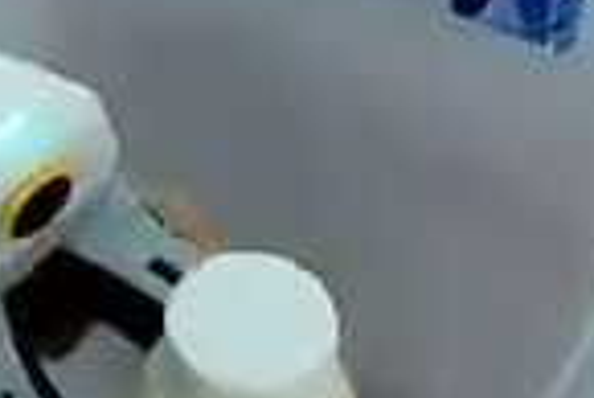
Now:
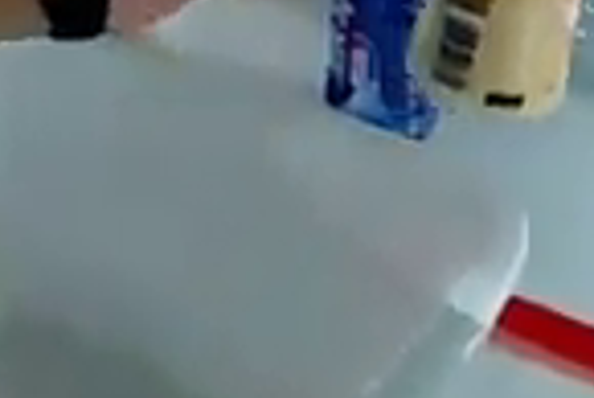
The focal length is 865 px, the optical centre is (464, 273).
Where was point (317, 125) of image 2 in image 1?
[463, 46]
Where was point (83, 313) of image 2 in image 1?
hidden
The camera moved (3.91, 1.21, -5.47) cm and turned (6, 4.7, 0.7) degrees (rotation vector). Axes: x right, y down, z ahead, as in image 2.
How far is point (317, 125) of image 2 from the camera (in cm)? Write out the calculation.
Match in image 1: (463, 46)
Lens distortion: too large to triangulate
Estimated depth: about 42.9 cm
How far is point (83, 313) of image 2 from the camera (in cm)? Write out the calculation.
Match in image 1: hidden, so can't triangulate
Estimated depth: about 56.5 cm
